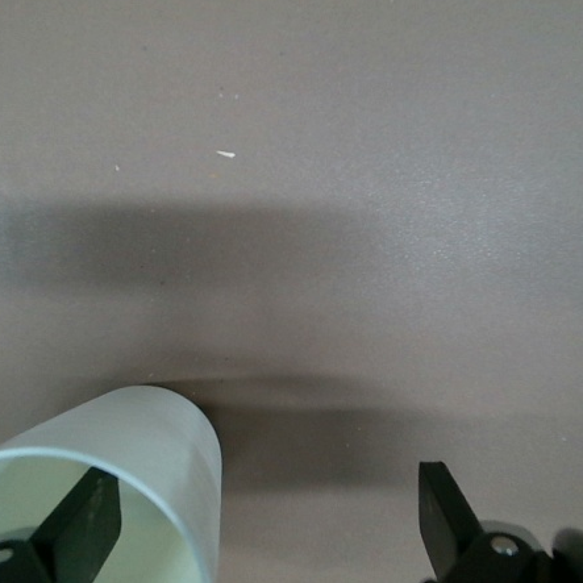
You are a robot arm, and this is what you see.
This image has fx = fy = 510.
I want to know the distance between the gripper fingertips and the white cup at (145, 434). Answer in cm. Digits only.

4.6

